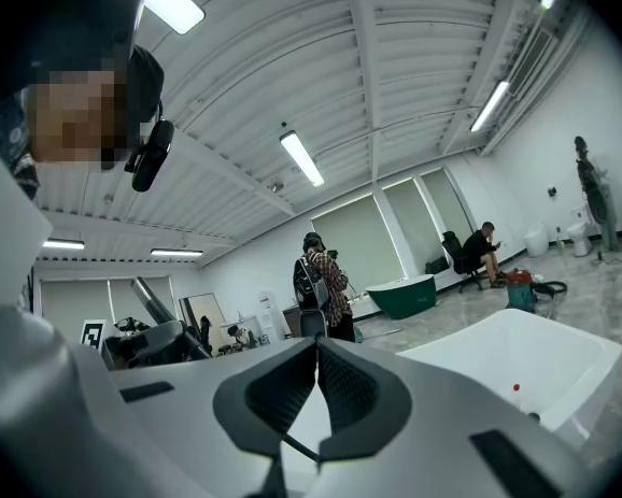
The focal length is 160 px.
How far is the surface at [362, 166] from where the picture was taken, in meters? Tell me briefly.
The range from the camera to the surface at [362, 166] is 3.01 meters.
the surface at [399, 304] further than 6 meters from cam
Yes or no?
No.
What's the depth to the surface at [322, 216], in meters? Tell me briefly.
From the viewpoint of this photo, the surface at [322, 216] is 3.89 meters away.
